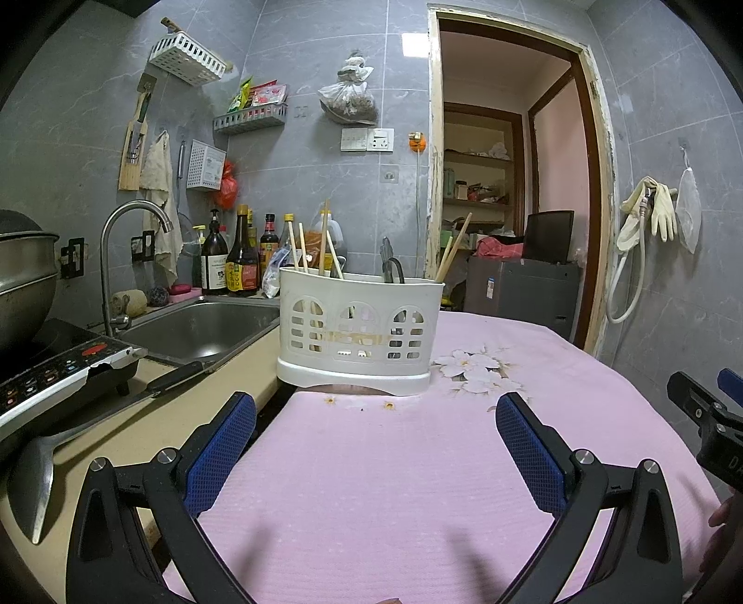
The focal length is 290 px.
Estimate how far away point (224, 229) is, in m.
0.84
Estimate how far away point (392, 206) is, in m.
0.86
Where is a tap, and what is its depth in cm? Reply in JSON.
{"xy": [158, 213], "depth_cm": 41.0}
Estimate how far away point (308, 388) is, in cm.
31.8
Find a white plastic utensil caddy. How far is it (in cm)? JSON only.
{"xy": [360, 330], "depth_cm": 29.7}
